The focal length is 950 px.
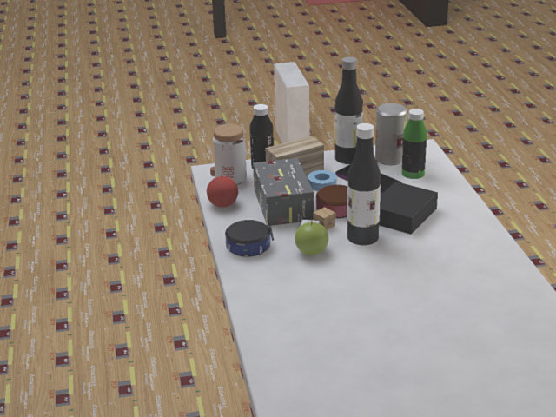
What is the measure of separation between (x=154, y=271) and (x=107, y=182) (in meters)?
0.640

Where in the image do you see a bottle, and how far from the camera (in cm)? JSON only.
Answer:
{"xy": [261, 134], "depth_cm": 203.0}

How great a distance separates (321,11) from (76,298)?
2.780 meters

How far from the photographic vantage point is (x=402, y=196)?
6.166 feet

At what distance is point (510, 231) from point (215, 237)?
1534 millimetres

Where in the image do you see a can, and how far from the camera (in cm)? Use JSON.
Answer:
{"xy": [334, 199], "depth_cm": 188.4}

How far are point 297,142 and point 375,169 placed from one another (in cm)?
35.3

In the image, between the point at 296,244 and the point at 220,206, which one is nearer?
the point at 296,244

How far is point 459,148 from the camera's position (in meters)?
3.639

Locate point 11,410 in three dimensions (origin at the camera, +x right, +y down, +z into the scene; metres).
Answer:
(-0.670, 0.508, 2.401)

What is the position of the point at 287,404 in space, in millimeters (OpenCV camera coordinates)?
(15, 290, 1414)

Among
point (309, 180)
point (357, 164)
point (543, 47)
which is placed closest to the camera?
point (357, 164)

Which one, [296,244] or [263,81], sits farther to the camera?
[263,81]

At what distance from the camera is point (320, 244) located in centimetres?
174.1

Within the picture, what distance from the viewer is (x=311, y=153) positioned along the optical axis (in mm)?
2031

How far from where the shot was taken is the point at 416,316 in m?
1.596

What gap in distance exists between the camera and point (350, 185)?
175.2cm

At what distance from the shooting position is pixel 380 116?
2034 millimetres

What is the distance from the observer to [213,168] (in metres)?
2.055
